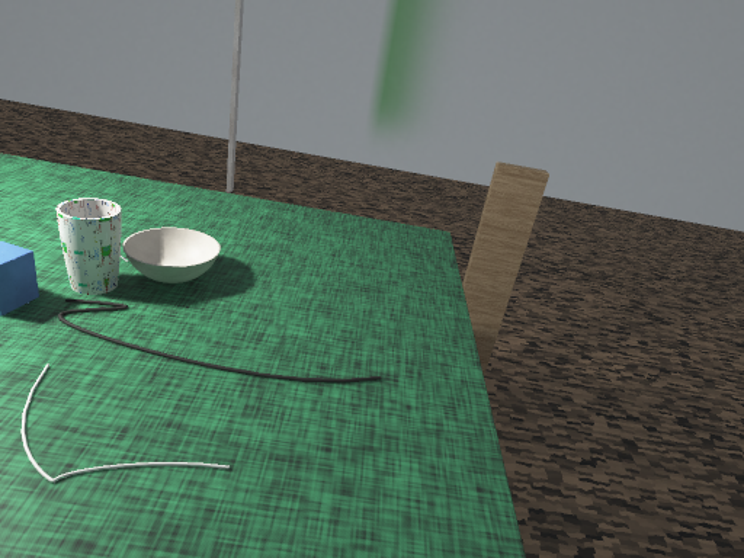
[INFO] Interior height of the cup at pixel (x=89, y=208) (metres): 0.125 m
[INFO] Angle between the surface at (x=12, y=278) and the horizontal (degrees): 90 degrees
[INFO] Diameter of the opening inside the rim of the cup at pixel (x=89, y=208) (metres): 0.078 m
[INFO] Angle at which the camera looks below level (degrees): 27 degrees
